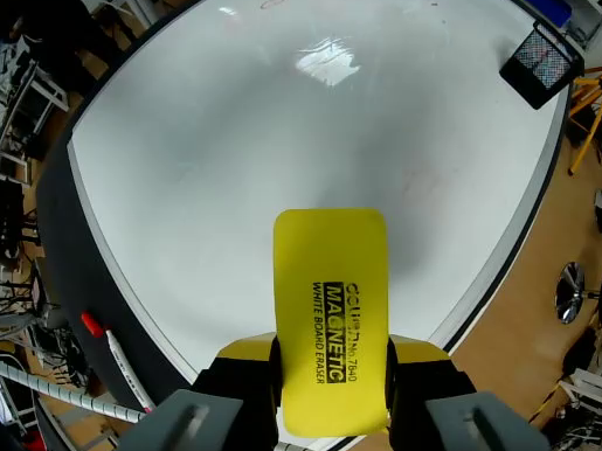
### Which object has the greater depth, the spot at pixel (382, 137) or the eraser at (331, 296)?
The spot at pixel (382, 137).

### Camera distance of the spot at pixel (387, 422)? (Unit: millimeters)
Roughly 74mm.

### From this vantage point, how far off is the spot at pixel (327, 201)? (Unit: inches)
Roughly 7.6in.

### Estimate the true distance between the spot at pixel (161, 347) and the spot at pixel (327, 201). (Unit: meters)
Roughly 0.213m.

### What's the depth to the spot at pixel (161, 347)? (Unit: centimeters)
Roughly 19.5cm.

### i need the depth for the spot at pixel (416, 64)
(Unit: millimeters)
Roughly 203mm.

